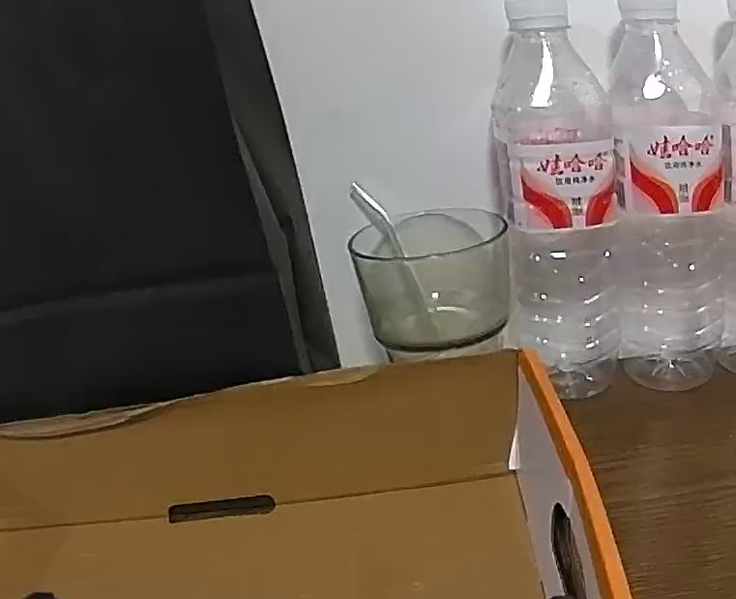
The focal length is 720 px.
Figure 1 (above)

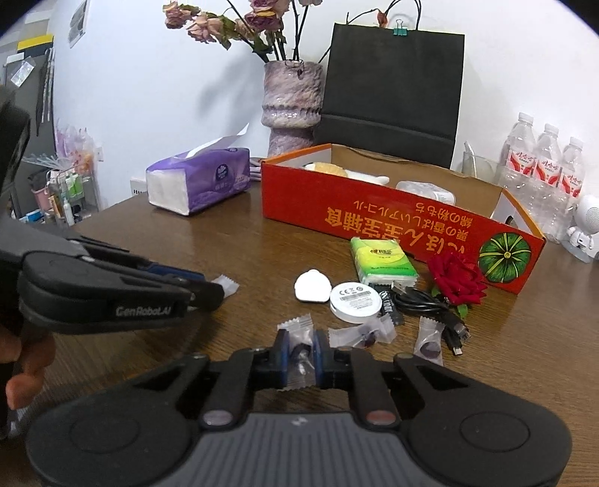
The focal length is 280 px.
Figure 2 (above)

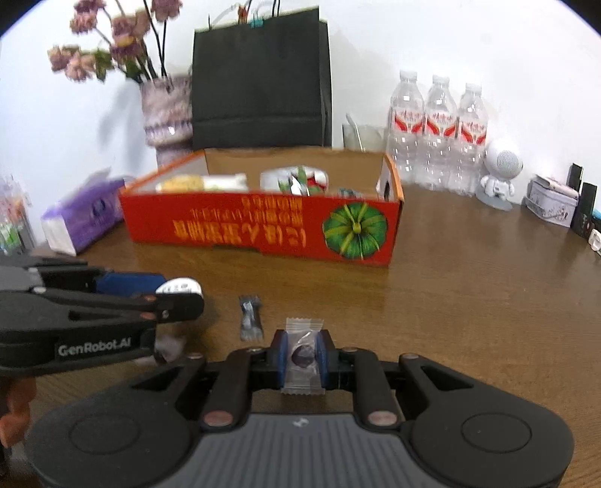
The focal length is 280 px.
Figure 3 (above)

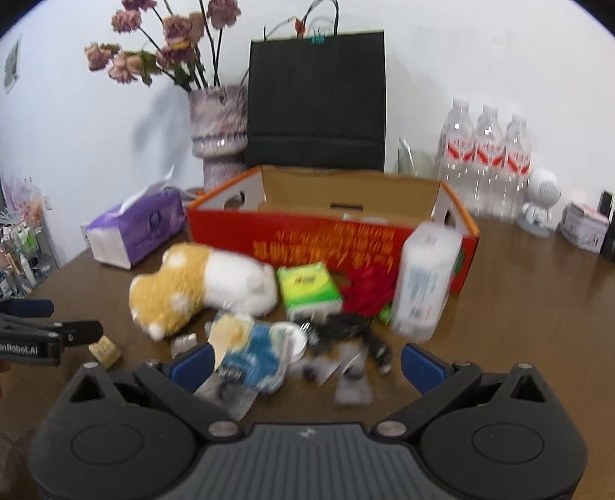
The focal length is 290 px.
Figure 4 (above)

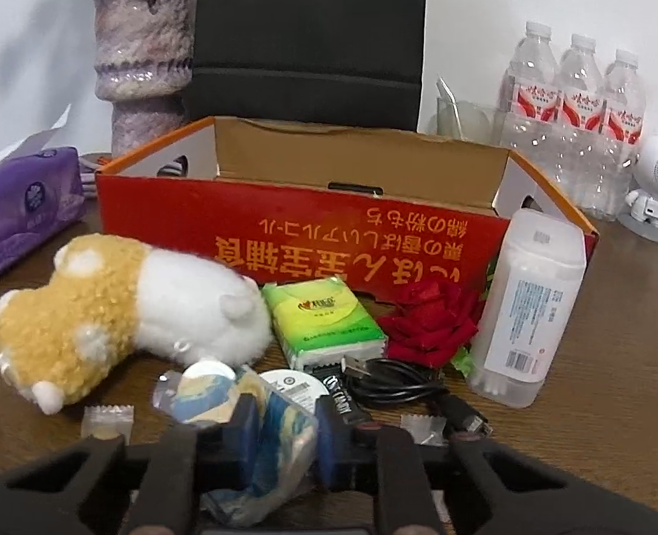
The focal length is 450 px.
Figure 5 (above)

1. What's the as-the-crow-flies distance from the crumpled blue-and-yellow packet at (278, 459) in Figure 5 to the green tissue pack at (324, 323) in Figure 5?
About 12.1cm.
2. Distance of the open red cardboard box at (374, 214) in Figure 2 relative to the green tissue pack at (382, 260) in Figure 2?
About 6.3cm.
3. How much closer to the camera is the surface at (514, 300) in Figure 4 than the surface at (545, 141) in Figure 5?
21.7cm.
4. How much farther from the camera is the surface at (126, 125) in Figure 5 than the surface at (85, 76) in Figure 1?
20.8cm.
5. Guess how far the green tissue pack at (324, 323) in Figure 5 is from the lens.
About 22.8cm.
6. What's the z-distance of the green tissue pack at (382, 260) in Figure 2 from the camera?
About 23.5cm.
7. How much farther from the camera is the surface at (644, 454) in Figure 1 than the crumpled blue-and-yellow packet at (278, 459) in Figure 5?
24.2cm.
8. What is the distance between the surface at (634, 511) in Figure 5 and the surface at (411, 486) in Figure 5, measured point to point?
About 4.0cm.
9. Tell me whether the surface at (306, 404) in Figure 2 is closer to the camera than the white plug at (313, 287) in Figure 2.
Yes.
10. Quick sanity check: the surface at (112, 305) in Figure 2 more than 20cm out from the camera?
No.
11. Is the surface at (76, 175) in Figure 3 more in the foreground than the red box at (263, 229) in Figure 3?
No.
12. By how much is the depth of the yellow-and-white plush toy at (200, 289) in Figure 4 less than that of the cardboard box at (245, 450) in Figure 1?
10.3cm.
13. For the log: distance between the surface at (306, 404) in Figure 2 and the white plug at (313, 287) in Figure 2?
About 9.5cm.
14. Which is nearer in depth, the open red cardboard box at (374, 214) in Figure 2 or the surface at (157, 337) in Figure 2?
The surface at (157, 337) in Figure 2.
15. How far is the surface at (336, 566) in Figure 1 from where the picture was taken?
About 30.9cm.
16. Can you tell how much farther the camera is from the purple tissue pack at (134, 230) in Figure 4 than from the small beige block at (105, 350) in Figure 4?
About 12.7cm.
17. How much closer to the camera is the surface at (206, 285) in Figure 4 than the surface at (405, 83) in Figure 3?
14.9cm.
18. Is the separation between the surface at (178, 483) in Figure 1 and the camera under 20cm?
No.
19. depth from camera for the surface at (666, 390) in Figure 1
About 40.2cm.
